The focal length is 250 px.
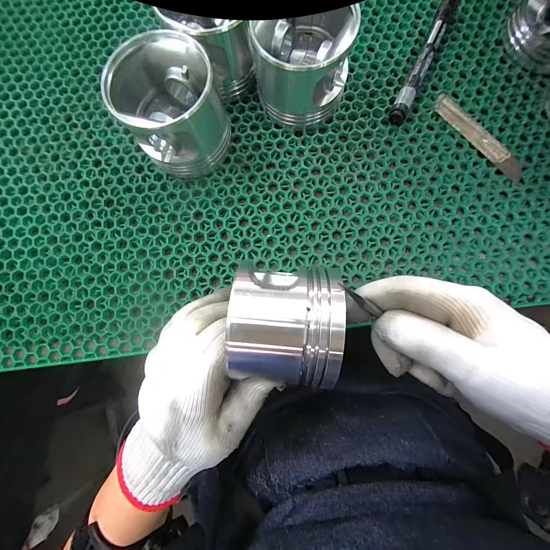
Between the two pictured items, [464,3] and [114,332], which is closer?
[114,332]

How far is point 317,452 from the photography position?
9.87 inches

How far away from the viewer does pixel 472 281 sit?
0.722 ft

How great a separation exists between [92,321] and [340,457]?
26.0 cm

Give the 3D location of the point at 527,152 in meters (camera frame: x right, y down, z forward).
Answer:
(0.234, -0.114, 0.235)

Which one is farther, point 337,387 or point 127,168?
point 337,387

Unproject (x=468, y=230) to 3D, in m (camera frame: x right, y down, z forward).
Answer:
(0.174, -0.040, 0.229)

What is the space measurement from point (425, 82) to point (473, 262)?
0.587 ft

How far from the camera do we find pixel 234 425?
16.5cm

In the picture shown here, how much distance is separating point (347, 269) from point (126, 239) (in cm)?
20.3

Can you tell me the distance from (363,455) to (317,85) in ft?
1.086

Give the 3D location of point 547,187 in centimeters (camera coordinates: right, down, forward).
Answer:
(24.9, -8.0, 23.1)

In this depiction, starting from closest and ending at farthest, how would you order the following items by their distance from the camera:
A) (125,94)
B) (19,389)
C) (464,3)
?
1. (125,94)
2. (464,3)
3. (19,389)

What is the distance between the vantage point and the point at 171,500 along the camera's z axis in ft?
0.599

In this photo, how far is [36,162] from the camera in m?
0.247

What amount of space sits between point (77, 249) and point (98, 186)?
0.063 meters

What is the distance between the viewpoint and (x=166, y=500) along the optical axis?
0.589ft

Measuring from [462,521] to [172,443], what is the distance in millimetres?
201

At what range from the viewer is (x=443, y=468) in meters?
0.238

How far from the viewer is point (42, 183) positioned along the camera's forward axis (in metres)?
0.243

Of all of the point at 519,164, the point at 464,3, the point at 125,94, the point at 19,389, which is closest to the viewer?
the point at 125,94

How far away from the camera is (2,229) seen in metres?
0.236

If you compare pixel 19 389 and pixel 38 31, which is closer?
pixel 38 31
